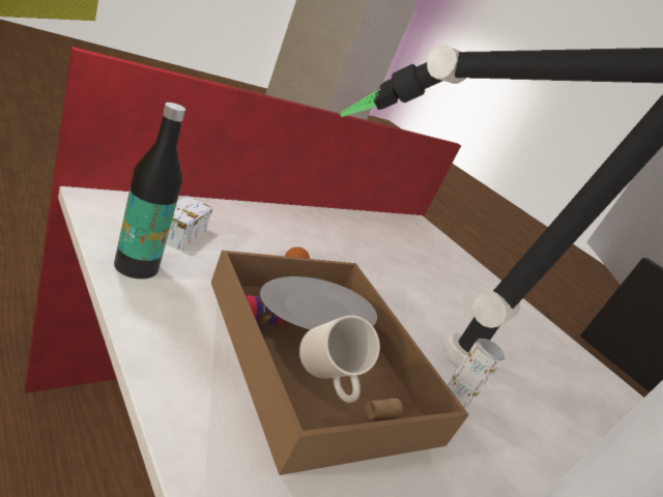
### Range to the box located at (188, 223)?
I'd say 930 millimetres.

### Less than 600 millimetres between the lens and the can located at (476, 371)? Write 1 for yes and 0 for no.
0

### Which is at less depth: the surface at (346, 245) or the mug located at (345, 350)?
The mug located at (345, 350), I think.

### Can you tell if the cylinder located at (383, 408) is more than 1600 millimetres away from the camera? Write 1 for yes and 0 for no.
0

